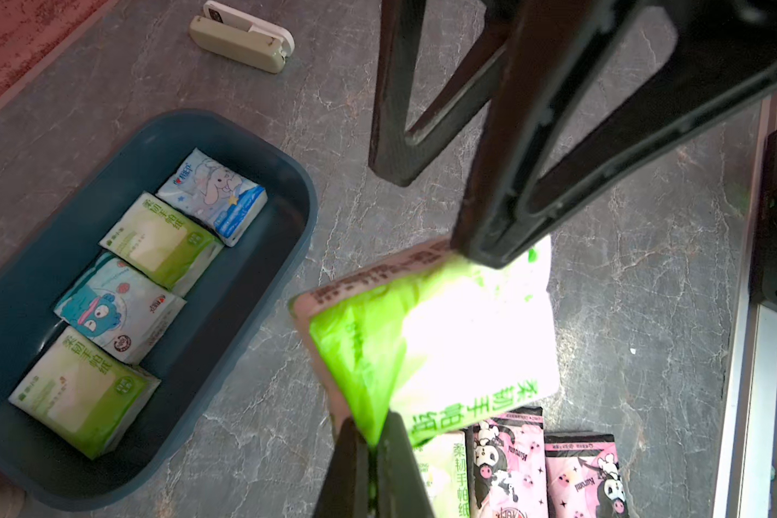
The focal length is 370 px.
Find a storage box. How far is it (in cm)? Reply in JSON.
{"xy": [259, 262], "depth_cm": 32.3}
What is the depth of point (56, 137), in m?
0.359
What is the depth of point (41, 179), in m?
0.343
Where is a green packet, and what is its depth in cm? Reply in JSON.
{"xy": [430, 341], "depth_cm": 8.6}
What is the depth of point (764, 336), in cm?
32.9
